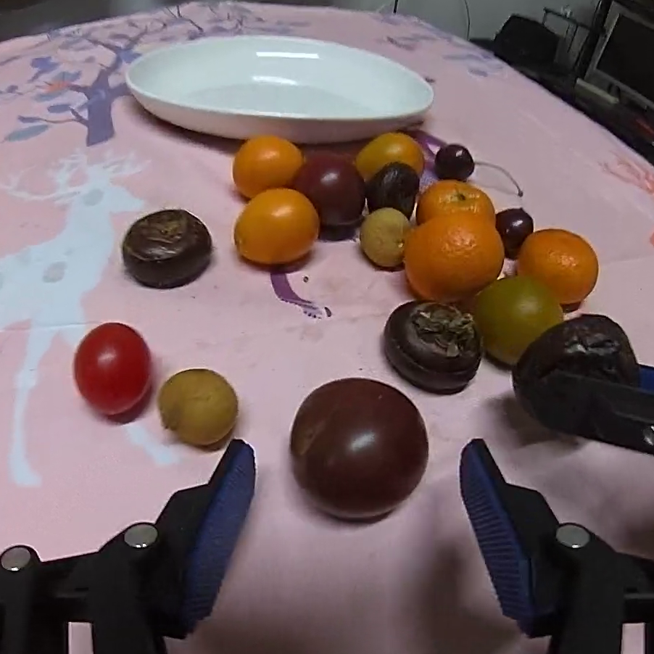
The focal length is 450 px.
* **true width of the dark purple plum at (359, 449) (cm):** 3.9
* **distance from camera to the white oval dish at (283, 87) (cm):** 35.6
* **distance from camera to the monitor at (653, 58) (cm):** 103.2
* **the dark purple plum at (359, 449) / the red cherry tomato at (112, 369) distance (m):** 0.082
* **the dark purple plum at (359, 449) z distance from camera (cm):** 11.5
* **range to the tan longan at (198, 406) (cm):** 12.8
